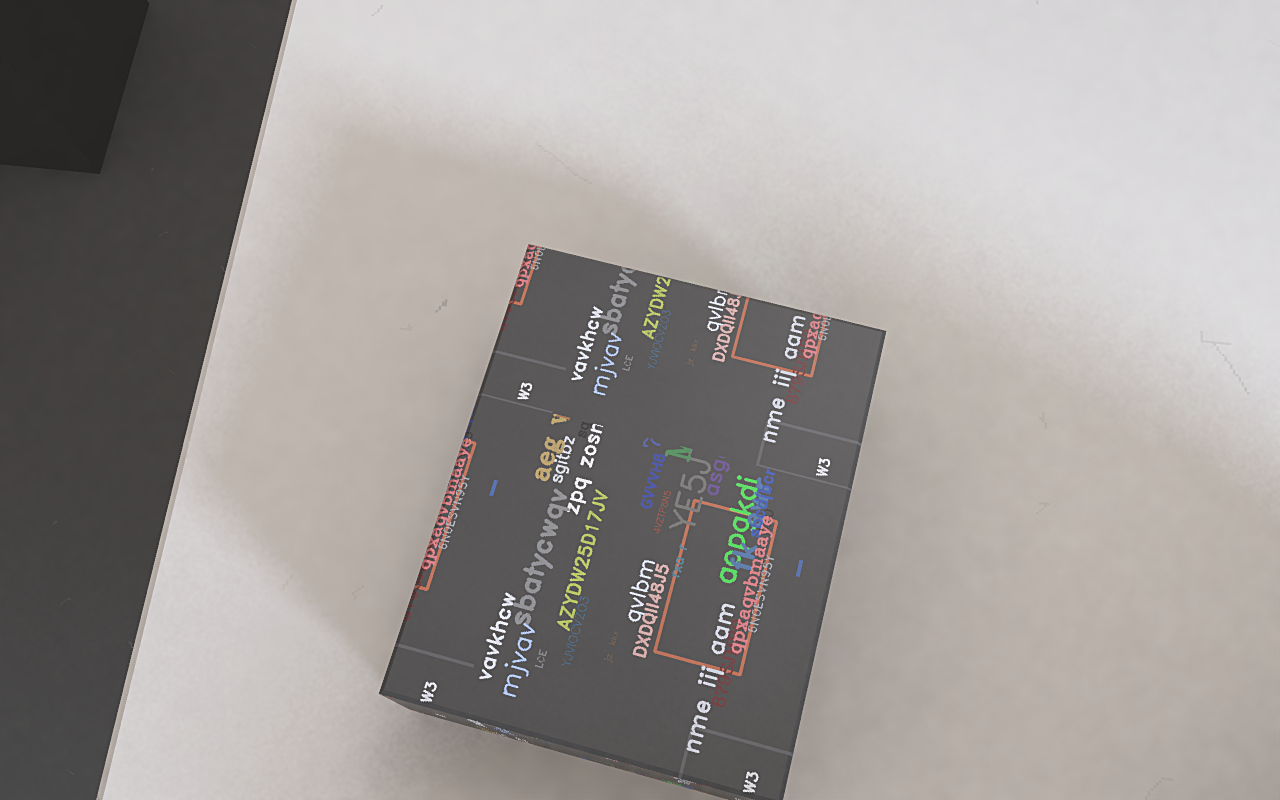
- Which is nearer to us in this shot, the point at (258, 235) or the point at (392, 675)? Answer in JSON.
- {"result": "point at (392, 675)"}
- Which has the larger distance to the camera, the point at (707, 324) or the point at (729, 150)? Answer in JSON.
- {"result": "point at (729, 150)"}
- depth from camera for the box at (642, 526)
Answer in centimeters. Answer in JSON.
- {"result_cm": 20.6}
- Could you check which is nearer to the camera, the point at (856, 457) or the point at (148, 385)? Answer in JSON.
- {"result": "point at (856, 457)"}
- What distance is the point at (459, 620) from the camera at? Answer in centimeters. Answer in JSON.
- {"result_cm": 20.1}
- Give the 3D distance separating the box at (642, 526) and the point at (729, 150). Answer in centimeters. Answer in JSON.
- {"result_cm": 9.7}
